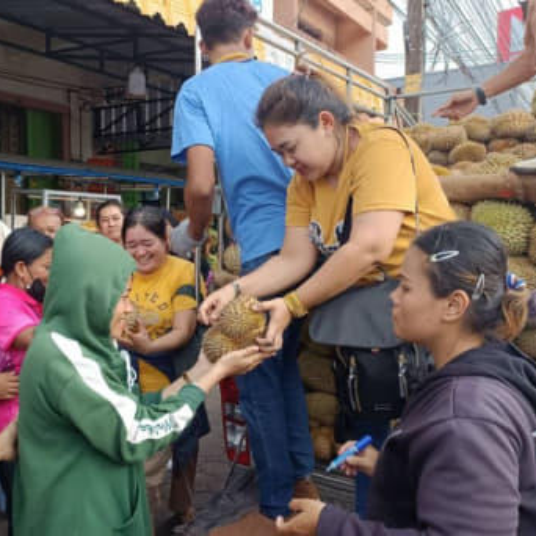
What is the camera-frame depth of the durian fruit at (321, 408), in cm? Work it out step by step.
Edge pixels: (323, 392), (323, 425)
Physical size across the view ≈ 17.3 cm
Size in pixels = 425 - 392 = 33 px
Focal length ≈ 570 px
Distance from the camera = focal length · physical size / size in pixels = 570 · 17.3 / 33 = 298.8 cm
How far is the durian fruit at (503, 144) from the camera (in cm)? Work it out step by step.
Edge pixels: (488, 145), (518, 143)
Physical size across the view ≈ 23.0 cm
Size in pixels = √((518 - 488)² + (145 - 143)²) = 30 px
Distance from the camera = focal length · physical size / size in pixels = 570 · 23.0 / 30 = 437.0 cm
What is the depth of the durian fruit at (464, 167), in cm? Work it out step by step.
Edge pixels: (451, 166), (480, 166)
Physical size across the view ≈ 18.4 cm
Size in pixels = 480 - 451 = 29 px
Distance from the camera = focal length · physical size / size in pixels = 570 · 18.4 / 29 = 361.7 cm
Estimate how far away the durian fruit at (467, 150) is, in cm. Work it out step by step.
Edge pixels: (448, 154), (487, 151)
Physical size across the view ≈ 27.9 cm
Size in pixels = √((487 - 448)² + (154 - 151)²) = 39 px
Distance from the camera = focal length · physical size / size in pixels = 570 · 27.9 / 39 = 407.8 cm
